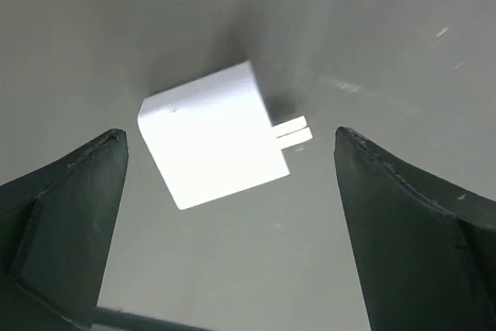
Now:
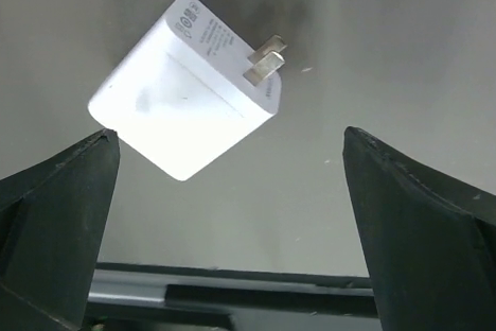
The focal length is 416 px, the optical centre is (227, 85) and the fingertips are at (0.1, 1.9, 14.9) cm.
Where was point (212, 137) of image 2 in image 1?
[233, 178]
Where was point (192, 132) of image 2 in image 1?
[219, 169]
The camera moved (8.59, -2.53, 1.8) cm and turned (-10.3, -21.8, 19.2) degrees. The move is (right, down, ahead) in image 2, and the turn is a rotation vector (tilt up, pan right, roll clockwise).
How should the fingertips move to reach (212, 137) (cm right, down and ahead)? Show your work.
Same point in image 1: (233, 178)
Lens distortion: small
Corrected for the turn = (233, 178) rotated by (10.3, 21.8, -19.2) degrees = (416, 72)
Shift in x = 416 - 212 = 204 px
Pixels from centre = 416 - 227 = 189 px
Depth = (focal length × move right - pixels from centre × move ahead) / shift = (416 × 8.59 - 189 × 1.8) / 204 = (3573.44 - 340.2) / 204 = 3233.24 / 204 = 15.8 cm
Right of the camera = (x - centre x) × depth / focal length = (212 - 227) × 15.8 / 416 = -0.6 cm
Down from the camera = (y - centre y) × depth / focal length = (137 - 85) × 15.8 / 416 = 2.0 cm
From the fingertips = (right, down, depth) - fingertips = (-0.6, 2.0, 15.8) - (0.1, 1.9, 14.9) = (-0.7, 0.1, 0.9) cm
Between the fingers? maybe
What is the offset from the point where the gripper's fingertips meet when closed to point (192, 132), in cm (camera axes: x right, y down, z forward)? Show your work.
Same point in image 1: (219, 169)
Lens distortion: small
Corrected for the turn = (219, 169) rotated by (10.3, 21.8, -19.2) degrees = (398, 67)
Shift in x = 398 - 192 = 206 px
Pixels from centre = 398 - 227 = 171 px
Depth = (focal length × move right - pixels from centre × move ahead) / shift = (416 × 8.59 - 171 × 1.8) / 206 = (3573.44 - 307.8) / 206 = 3265.64 / 206 = 15.9 cm
Right of the camera = (x - centre x) × depth / focal length = (192 - 227) × 15.9 / 416 = -1.3 cm
Down from the camera = (y - centre y) × depth / focal length = (132 - 85) × 15.9 / 416 = 1.8 cm
From the fingertips = (right, down, depth) - fingertips = (-1.3, 1.8, 15.9) - (0.1, 1.9, 14.9) = (-1.4, -0.1, 1.0) cm
Between the fingers? maybe
